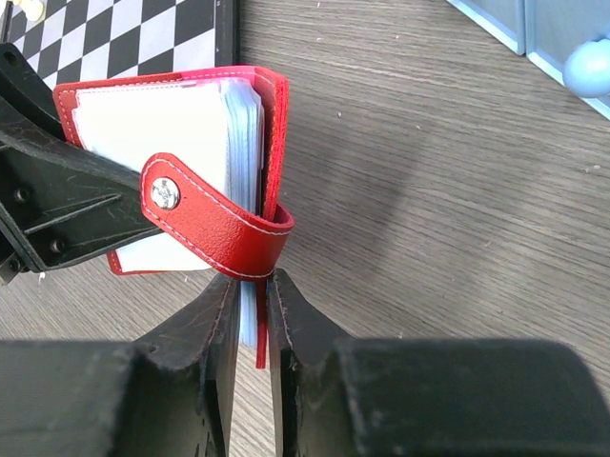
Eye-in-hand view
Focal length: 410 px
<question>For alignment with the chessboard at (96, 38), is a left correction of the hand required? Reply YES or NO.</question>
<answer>YES</answer>
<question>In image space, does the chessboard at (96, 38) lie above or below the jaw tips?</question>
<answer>above</answer>
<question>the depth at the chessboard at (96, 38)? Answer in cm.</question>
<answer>about 34.1 cm</answer>
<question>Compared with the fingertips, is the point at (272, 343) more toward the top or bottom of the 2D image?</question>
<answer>bottom</answer>
